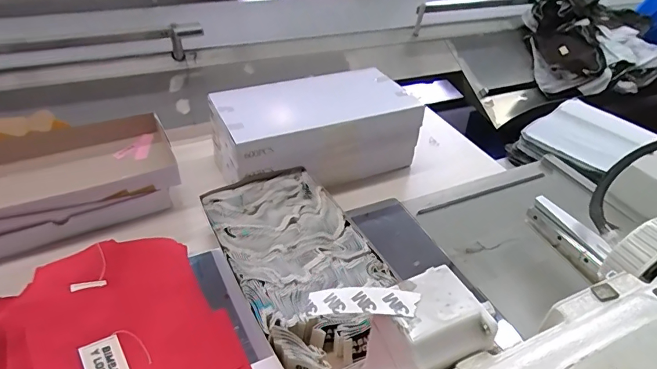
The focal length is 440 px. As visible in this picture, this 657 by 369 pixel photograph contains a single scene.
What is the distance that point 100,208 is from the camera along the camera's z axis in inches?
22.93

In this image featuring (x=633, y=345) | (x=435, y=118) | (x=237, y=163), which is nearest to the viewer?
(x=633, y=345)

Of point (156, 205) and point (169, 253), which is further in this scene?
point (156, 205)

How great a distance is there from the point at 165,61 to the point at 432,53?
824mm

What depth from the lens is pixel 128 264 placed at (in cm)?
51.1

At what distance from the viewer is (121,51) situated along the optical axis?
105.9cm

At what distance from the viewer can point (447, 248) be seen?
59.9cm

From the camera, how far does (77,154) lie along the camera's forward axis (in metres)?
0.67

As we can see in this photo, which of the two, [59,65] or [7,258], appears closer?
[7,258]

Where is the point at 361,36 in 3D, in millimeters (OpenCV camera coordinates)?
(102, -451, 1337)

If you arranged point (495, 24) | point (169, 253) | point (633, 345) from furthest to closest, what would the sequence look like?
point (495, 24) > point (169, 253) > point (633, 345)

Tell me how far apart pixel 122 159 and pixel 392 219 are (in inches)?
16.63

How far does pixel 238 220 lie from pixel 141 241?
0.13 m

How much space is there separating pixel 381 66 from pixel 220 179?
845mm

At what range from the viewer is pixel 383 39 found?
1369mm

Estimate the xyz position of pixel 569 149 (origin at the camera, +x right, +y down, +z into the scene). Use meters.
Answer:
(0.507, -0.073, 0.920)

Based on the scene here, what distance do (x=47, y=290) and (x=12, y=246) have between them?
0.413 ft

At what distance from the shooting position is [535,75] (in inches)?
56.04

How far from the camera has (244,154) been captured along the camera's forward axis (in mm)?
589

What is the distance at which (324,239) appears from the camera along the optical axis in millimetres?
538

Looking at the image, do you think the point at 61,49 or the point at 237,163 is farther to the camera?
the point at 61,49

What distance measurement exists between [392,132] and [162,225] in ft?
1.24

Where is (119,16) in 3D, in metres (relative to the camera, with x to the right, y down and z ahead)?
(-0.639, -0.515, 1.340)
